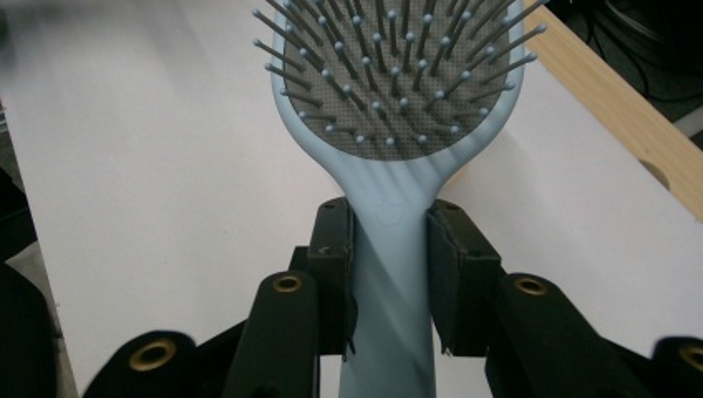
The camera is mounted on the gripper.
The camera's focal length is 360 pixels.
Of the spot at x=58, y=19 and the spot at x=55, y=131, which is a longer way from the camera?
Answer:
spot at x=58, y=19
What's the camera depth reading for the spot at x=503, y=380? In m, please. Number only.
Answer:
0.06
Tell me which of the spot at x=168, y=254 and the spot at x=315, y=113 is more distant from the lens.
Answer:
spot at x=168, y=254
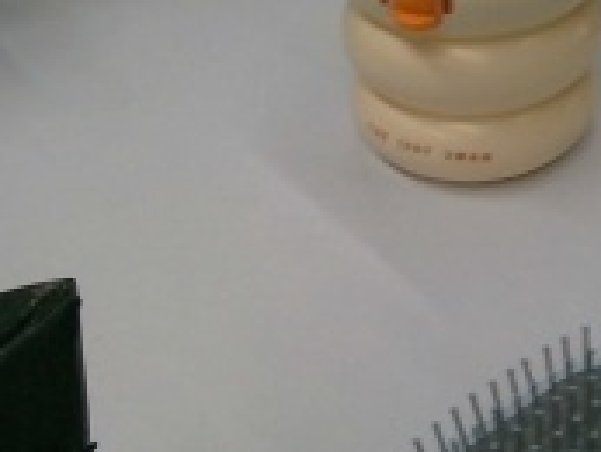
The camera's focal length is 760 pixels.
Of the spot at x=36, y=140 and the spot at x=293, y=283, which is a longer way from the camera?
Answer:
spot at x=36, y=140
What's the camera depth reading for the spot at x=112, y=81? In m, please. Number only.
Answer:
0.41
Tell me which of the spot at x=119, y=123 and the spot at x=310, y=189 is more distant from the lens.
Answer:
spot at x=119, y=123
